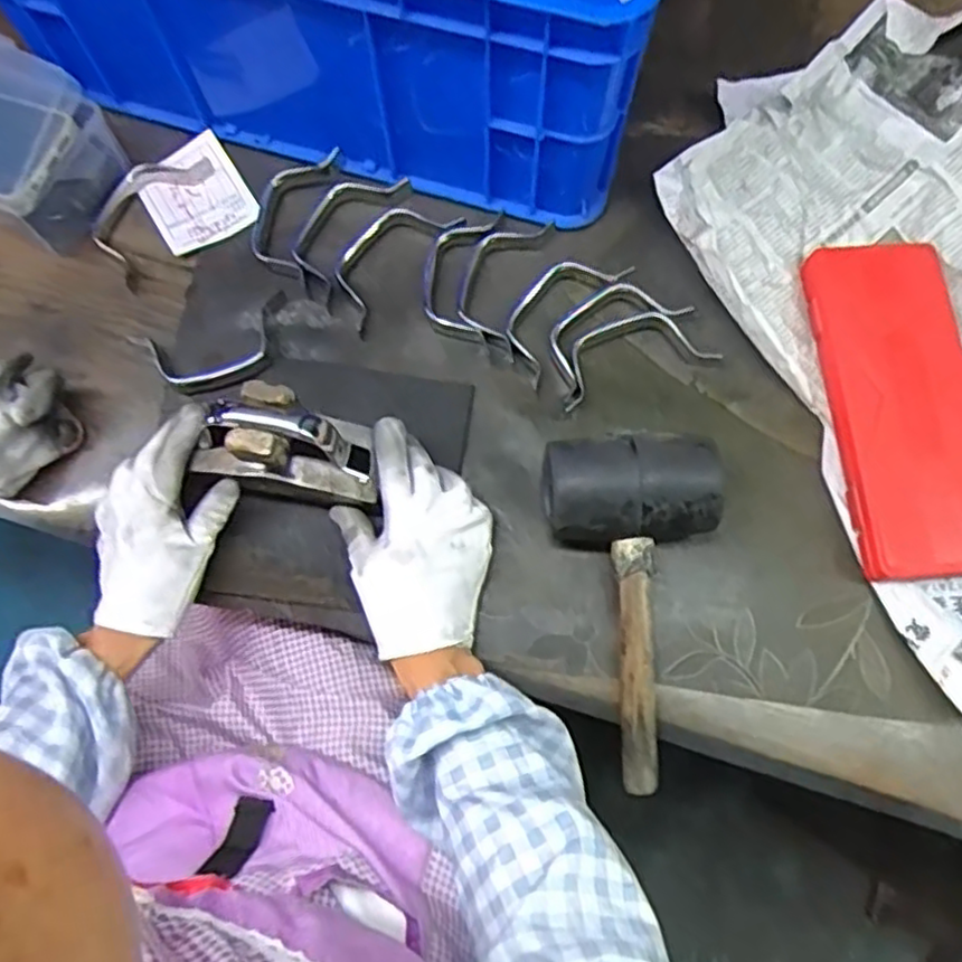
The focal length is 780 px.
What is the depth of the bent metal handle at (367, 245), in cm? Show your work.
Endpoints: (465, 219), (359, 336)
Actual span ≈ 12.3 cm
Span in pixels = sqrt((465 - 359)^2 + (336 - 219)^2) = 158 px
Distance from the camera = focal length * actual span / span in pixels = 780 * 12.3 / 158 = 60.7 cm
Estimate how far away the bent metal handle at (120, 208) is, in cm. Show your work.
Endpoints: (207, 158), (125, 283)
Actual span ≈ 12.0 cm
Span in pixels = sqrt((207 - 125)^2 + (283 - 158)^2) = 149 px
Distance from the camera = focal length * actual span / span in pixels = 780 * 12.0 / 149 = 62.8 cm
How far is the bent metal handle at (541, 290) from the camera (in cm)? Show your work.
Endpoints: (633, 268), (535, 390)
Actual span ≈ 11.9 cm
Span in pixels = sqrt((633 - 535)^2 + (390 - 268)^2) = 156 px
Distance from the camera = focal length * actual span / span in pixels = 780 * 11.9 / 156 = 59.5 cm
